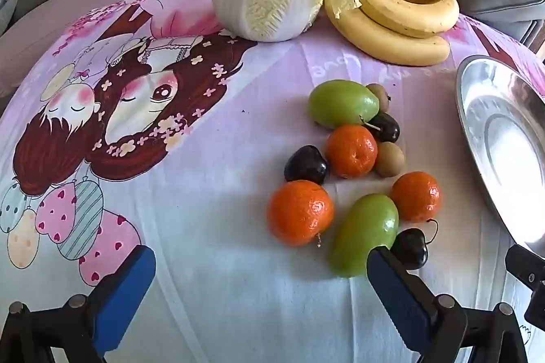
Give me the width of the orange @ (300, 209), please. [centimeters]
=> Something like 4 cm.
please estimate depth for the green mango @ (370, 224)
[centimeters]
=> Close to 13 cm.
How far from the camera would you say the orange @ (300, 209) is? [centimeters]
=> Around 14 cm.
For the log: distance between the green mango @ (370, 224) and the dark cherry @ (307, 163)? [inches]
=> roughly 2 in
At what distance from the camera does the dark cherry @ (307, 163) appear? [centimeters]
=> About 16 cm from the camera.
